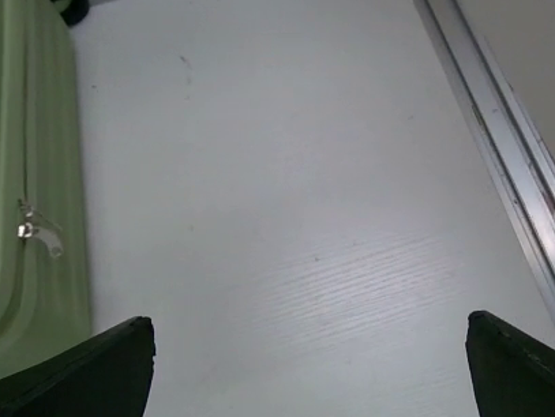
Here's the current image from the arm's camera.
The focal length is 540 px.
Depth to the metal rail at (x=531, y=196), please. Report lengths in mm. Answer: 472mm
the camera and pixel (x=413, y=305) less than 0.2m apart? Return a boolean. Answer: False
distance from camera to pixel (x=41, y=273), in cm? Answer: 43.4cm
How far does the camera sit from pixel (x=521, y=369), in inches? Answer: 3.9in
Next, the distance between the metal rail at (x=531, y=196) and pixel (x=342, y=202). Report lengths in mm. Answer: 171mm
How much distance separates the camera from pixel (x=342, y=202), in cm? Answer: 50.1cm
